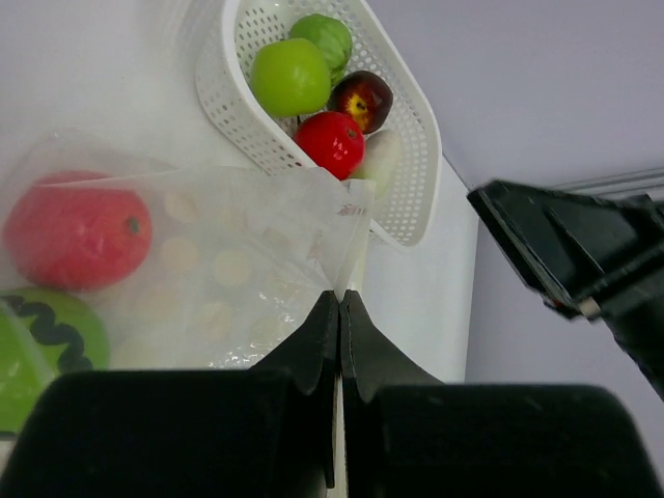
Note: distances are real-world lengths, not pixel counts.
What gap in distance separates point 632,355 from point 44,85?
43.1 cm

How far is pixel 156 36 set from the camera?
351 mm

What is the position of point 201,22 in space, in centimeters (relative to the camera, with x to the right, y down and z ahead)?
(-13.1, -22.1, 38.9)

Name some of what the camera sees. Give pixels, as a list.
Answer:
- bag (228, 258)

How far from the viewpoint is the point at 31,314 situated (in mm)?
252

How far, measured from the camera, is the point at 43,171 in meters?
0.28

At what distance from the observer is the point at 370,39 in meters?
0.50

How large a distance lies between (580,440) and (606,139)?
837 mm

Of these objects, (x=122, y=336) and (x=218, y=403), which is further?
(x=122, y=336)

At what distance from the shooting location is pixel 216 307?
34.3 cm

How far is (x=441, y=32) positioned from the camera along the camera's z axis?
0.58 meters

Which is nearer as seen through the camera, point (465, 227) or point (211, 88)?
point (211, 88)

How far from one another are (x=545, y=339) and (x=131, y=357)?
724 millimetres

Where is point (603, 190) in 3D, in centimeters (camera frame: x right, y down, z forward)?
(53.2, -11.9, 80.2)

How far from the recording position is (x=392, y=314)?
60.7 cm

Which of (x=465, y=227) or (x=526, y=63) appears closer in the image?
(x=526, y=63)

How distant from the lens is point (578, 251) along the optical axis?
223 mm

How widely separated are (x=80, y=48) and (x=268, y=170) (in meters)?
0.18
